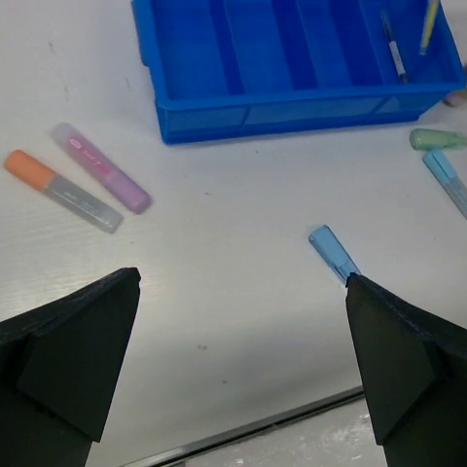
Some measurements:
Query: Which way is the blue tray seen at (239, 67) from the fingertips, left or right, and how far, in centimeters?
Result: 1.3 cm to the left
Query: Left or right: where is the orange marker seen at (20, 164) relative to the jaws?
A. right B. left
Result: B.
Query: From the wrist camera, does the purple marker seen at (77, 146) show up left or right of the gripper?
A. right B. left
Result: B.
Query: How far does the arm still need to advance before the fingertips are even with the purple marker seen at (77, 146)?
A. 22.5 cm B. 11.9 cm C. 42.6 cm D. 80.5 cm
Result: A.
